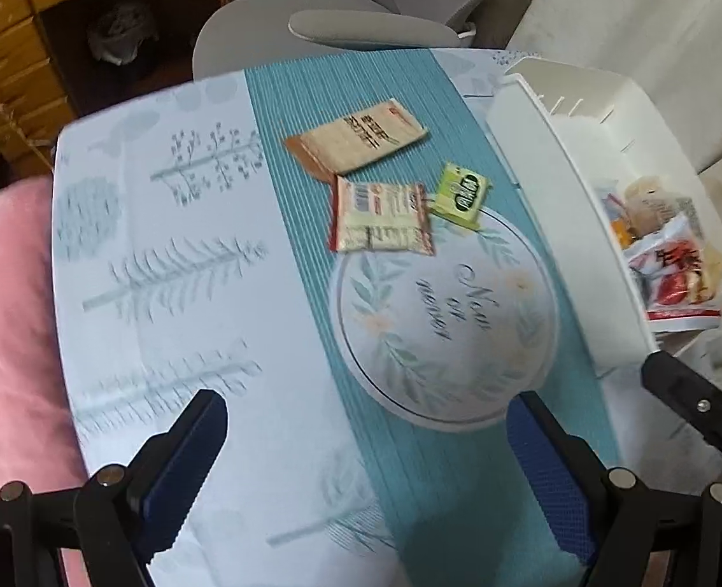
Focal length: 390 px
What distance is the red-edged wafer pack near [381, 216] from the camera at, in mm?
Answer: around 309 mm
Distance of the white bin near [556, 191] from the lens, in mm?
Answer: around 307 mm
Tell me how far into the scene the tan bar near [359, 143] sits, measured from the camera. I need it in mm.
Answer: around 330 mm
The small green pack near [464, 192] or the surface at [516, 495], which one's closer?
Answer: the surface at [516, 495]
